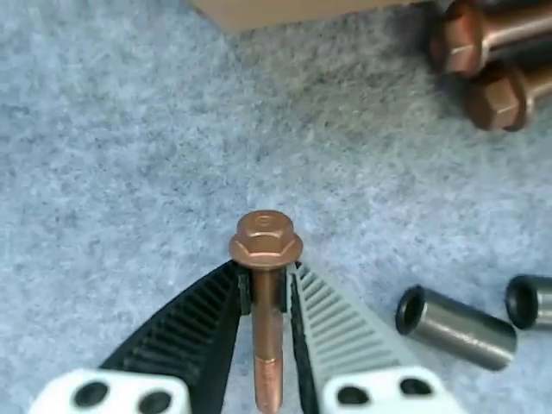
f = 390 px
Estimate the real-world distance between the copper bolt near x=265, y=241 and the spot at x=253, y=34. Approx. 0.06 m.
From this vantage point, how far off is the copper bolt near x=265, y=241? Approx. 0.11 m.
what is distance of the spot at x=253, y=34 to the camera Approx. 0.11 m.
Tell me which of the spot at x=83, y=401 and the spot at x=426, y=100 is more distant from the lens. The spot at x=426, y=100.
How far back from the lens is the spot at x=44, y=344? Approx. 0.14 m.
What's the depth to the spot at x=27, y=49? Approx. 0.11 m.
